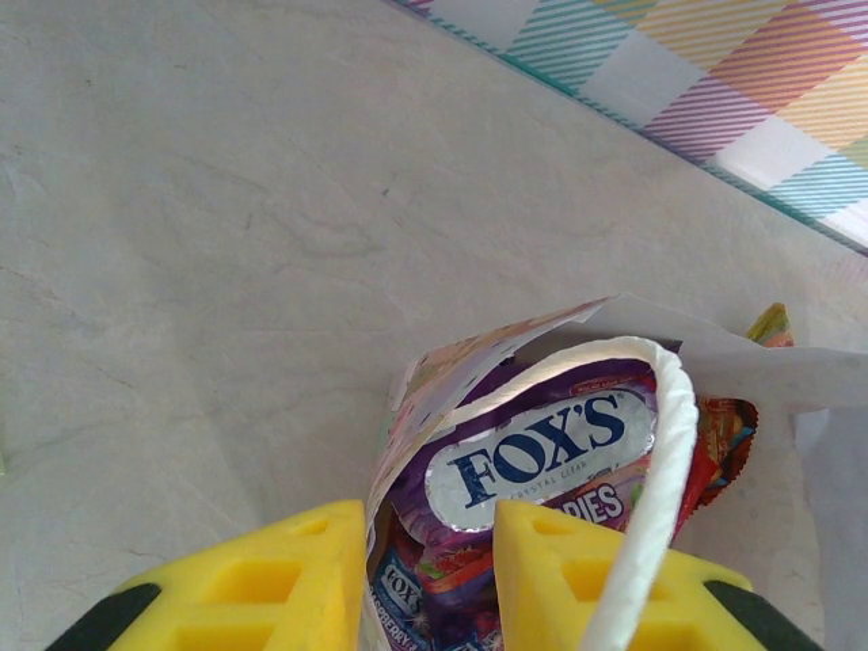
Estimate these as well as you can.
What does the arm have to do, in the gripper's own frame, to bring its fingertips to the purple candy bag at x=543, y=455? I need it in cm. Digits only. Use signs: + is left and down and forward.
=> [-4.6, 6.5, 9.9]
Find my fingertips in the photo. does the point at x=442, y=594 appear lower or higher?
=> lower
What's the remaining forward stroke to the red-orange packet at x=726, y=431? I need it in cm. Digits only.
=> 14.0
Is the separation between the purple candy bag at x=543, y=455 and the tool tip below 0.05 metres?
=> no
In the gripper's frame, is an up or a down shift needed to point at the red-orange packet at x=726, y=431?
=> down
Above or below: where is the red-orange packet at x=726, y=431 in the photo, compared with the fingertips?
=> above
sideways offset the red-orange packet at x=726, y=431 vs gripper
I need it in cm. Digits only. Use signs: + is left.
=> -14.5
